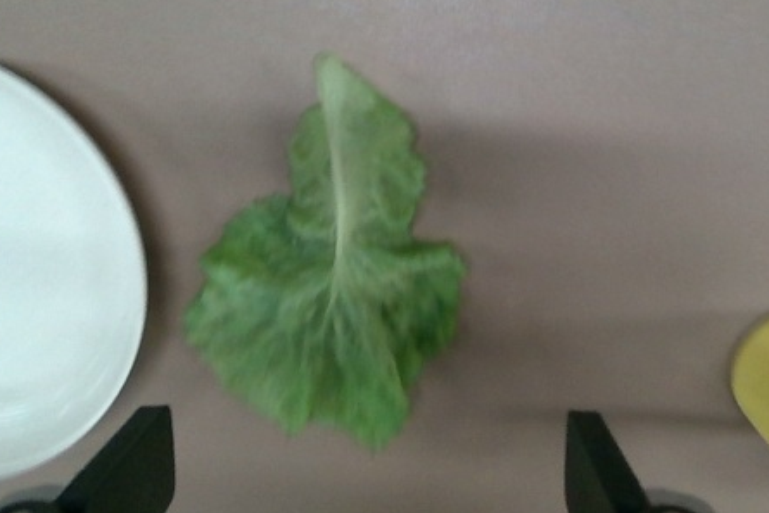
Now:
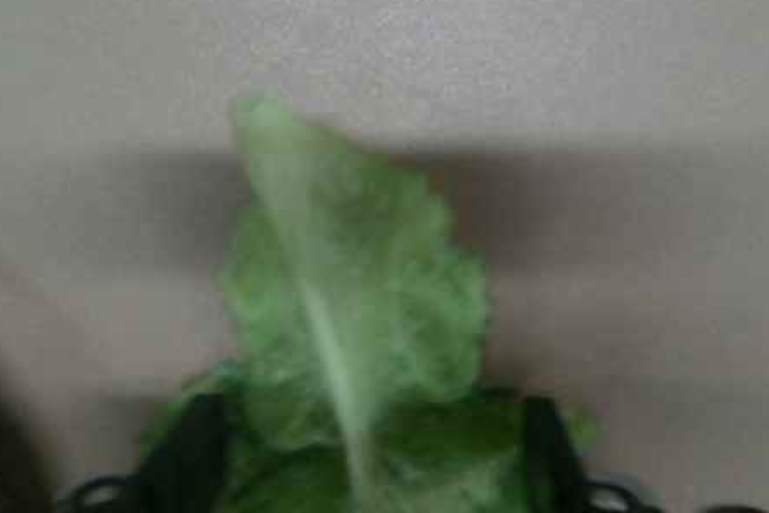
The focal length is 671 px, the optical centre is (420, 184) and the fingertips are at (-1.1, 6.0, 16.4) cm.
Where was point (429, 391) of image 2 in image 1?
[385, 222]
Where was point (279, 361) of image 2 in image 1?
[310, 193]
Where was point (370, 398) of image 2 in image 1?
[353, 217]
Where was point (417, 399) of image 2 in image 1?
[378, 225]
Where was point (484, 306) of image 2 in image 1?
[422, 185]
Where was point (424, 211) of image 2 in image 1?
[397, 127]
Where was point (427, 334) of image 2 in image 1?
[388, 189]
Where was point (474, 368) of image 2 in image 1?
[410, 216]
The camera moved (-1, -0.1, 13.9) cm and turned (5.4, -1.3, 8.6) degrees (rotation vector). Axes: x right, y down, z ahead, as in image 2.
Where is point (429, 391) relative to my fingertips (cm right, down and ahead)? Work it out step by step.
In image 1: (385, 222)
Lens distortion: small
With the camera's turn undone = (385, 222) rotated by (-5.4, 1.3, -8.6) degrees = (411, 289)
Parallax in y = 289 − 391 = -102 px
Pixels from centre = 289 − 184 = 105 px
Depth = (focal length × move down − pixels from centre × move ahead) / parallax = (671 × (-0.1) − 105 × 13.9) / (-102) = (-67.1 − 1459.5) / (-102) = -1526.6 / (-102) = 15.0 cm
Right of the camera = (x − centre x) × depth / focal length = (429 − 420) × 15.0 / 671 = 0.2 cm
Down from the camera = (y − centre y) × depth / focal length = (391 − 184) × 15.0 / 671 = 4.6 cm
From the fingertips = (right, down, depth) − fingertips = (0.2, 4.6, 15.0) − (-1.1, 6.0, 16.4) = (1.3, -1.4, -1.4) cm
Between the fingers? maybe
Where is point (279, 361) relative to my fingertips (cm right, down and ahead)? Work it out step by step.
In image 1: (310, 193)
Lens distortion: small
With the camera's turn undone = (310, 193) rotated by (-5.4, 1.3, -8.6) degrees = (332, 271)
Parallax in y = 271 − 361 = -90 px
Pixels from centre = 271 − 184 = 87 px
Depth = (focal length × move down − pixels from centre × move ahead) / parallax = (671 × (-0.1) − 87 × 13.9) / (-90) = (-67.1 − 1209.3) / (-90) = -1276.4 / (-90) = 14.2 cm
Right of the camera = (x − centre x) × depth / focal length = (279 − 420) × 14.2 / 671 = -3.0 cm
Down from the camera = (y − centre y) × depth / focal length = (361 − 184) × 14.2 / 671 = 3.7 cm
From the fingertips = (right, down, depth) − fingertips = (-3.0, 3.7, 14.2) − (-1.1, 6.0, 16.4) = (-1.9, -2.3, -2.2) cm
Between the fingers? no
